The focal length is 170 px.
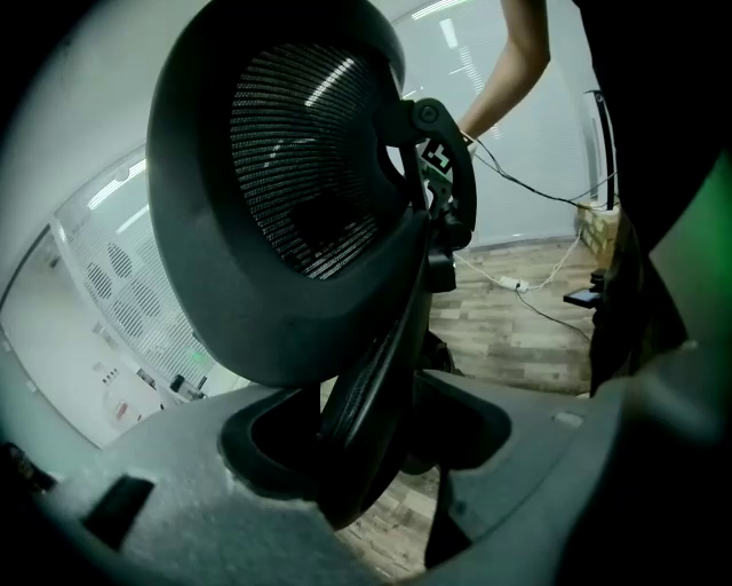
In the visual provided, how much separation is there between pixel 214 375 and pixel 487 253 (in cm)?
253.5

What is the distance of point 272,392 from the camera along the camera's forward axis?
58mm

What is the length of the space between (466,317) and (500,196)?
125.5 cm

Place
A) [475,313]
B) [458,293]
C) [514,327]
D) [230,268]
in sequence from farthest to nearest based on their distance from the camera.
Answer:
[458,293] > [475,313] > [514,327] > [230,268]

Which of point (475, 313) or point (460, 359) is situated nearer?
point (460, 359)

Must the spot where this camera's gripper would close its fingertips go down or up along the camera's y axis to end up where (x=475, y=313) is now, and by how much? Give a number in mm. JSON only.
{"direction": "down", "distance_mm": 116}

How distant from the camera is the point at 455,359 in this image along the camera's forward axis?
1.006 m

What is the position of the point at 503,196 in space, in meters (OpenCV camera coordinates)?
(1.328, -0.915, 1.286)

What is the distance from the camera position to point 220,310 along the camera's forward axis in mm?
48

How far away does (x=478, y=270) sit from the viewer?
1.449 m

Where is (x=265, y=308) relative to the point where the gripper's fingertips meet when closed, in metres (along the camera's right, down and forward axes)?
(-0.041, -0.047, -0.058)

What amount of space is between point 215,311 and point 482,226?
2.098 metres

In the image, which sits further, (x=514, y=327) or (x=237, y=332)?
(x=514, y=327)

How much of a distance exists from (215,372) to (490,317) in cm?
192.2

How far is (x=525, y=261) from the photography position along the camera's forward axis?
1.206 metres

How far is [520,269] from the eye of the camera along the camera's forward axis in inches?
46.47

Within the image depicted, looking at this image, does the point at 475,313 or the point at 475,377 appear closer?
the point at 475,377

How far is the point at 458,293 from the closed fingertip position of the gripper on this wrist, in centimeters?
151.3

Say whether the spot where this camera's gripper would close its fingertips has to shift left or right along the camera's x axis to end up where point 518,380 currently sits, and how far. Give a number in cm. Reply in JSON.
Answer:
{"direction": "right", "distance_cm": 82.4}

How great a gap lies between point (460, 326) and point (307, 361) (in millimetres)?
1334

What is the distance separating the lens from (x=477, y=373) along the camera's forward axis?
2.839ft

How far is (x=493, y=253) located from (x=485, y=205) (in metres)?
0.494

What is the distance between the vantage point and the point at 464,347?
1.032 m

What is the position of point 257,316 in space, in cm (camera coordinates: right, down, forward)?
(-3.6, 0.9, 5.1)

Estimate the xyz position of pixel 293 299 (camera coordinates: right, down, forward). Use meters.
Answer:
(-0.026, 0.003, 0.059)

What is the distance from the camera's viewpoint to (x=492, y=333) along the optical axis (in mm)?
986

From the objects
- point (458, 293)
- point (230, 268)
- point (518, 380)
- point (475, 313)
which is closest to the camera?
point (230, 268)
